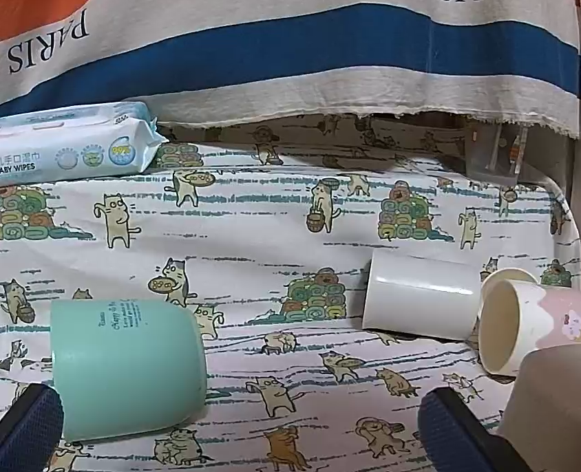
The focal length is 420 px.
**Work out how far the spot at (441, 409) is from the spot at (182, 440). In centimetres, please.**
Somewhere around 19.9 cm.

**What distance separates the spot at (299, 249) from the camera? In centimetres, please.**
The depth is 41.7 cm.

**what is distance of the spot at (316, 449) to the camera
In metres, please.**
Around 0.240 m.

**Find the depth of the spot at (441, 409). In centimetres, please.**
Maybe 9.4 cm.

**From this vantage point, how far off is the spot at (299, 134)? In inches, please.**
About 21.7 in.

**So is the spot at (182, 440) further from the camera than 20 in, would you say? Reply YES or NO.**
NO.

